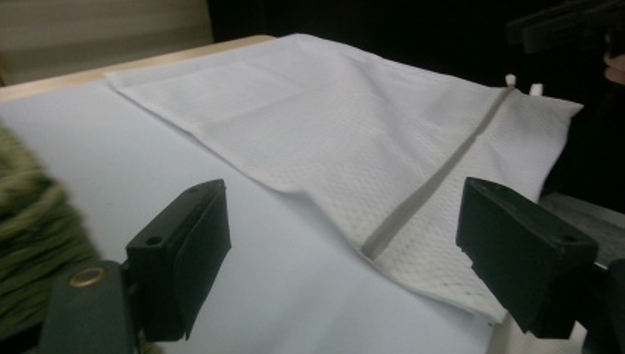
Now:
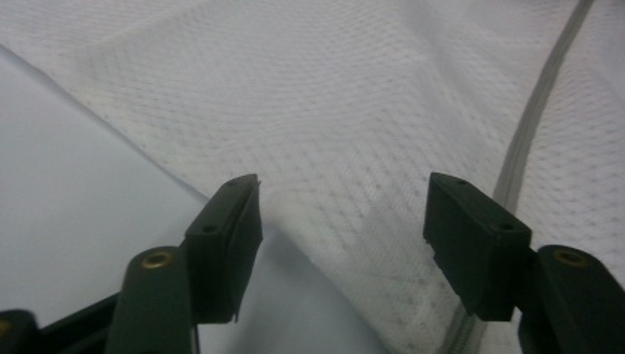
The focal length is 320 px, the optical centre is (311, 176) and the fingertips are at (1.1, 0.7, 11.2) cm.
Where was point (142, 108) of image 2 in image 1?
[236, 150]
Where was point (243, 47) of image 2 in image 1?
[290, 127]
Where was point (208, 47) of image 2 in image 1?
[269, 126]
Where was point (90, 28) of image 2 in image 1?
[209, 114]
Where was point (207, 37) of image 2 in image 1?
[268, 122]
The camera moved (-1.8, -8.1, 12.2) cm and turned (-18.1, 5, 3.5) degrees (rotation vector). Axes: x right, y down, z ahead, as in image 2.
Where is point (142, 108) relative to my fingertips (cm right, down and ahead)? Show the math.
In image 1: (236, 150)
Lens distortion: small
With the camera's turn undone = (236, 150) rotated by (18.1, -5, -3.5) degrees = (193, 46)
Shift in y = 46 - 108 = -62 px
Pixels from centre = 46 - 176 = -130 px
Depth = (focal length * move down - pixels from centre * move ahead) / shift = (320 * (-8.1) - (-130) * 12.2) / (-62) = (-2592 - (-1586)) / (-62) = -1006 / (-62) = 16.2 cm
Right of the camera = (x - centre x) * depth / focal length = (142 - 311) * 16.2 / 320 = -8.6 cm
Down from the camera = (y - centre y) * depth / focal length = (108 - 176) * 16.2 / 320 = -3.4 cm
Offset = (right, down, depth) - fingertips = (-8.6, -3.4, 16.2) - (1.1, 0.7, 11.2) = (-9.7, -4.1, 5.0) cm
Between the fingers? no
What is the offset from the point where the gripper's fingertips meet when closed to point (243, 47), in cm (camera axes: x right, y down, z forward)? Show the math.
In image 1: (290, 127)
Lens distortion: small
With the camera's turn undone = (290, 127) rotated by (18.1, -5, -3.5) degrees = (251, 16)
Shift in y = 16 - 47 = -31 px
Pixels from centre = 16 - 176 = -160 px
Depth = (focal length * move down - pixels from centre * move ahead) / shift = (320 * (-8.1) - (-160) * 12.2) / (-31) = (-2592 - (-1952)) / (-31) = -640 / (-31) = 20.6 cm
Right of the camera = (x - centre x) * depth / focal length = (243 - 311) * 20.6 / 320 = -4.4 cm
Down from the camera = (y - centre y) * depth / focal length = (47 - 176) * 20.6 / 320 = -8.3 cm
Offset = (right, down, depth) - fingertips = (-4.4, -8.3, 20.6) - (1.1, 0.7, 11.2) = (-5.5, -9.0, 9.4) cm
Between the fingers? no
